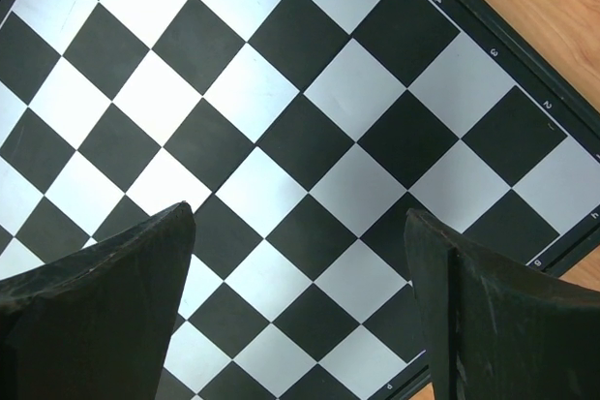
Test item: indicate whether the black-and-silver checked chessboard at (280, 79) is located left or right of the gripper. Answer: Left.
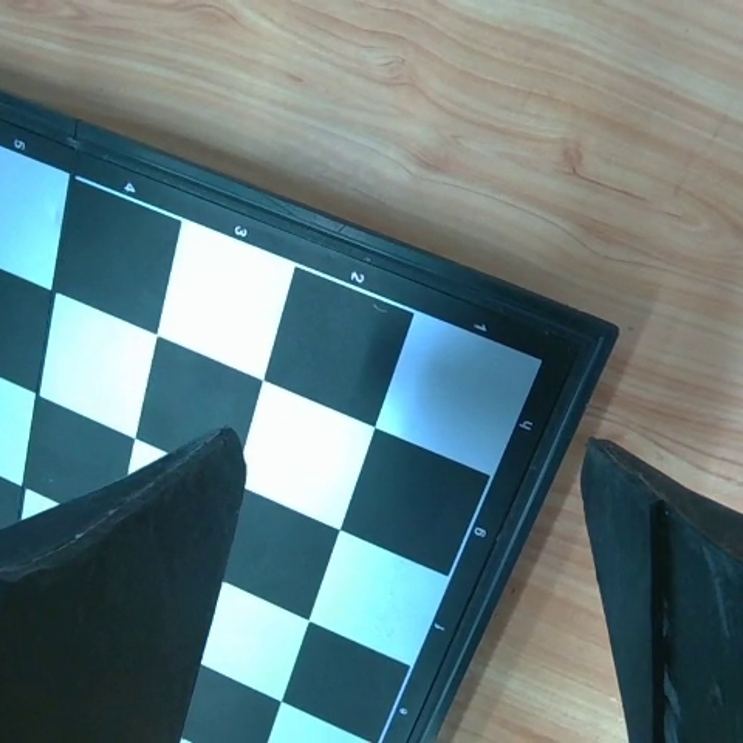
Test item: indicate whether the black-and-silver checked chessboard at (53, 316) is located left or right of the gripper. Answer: Left.
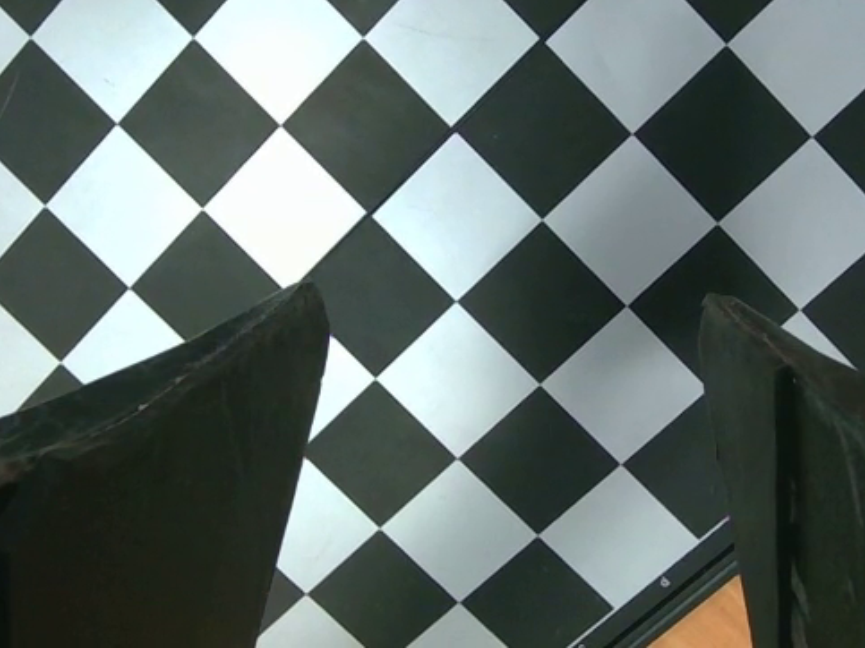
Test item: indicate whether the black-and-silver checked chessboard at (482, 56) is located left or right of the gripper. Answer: Left.
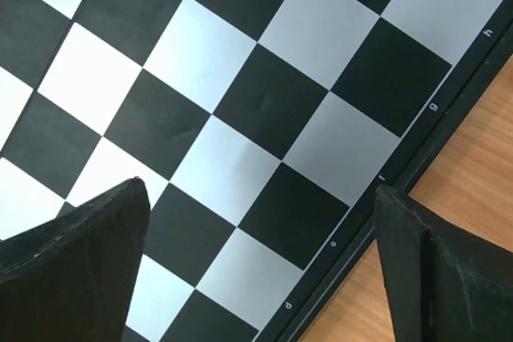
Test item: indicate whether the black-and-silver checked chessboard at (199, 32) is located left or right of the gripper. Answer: Left.
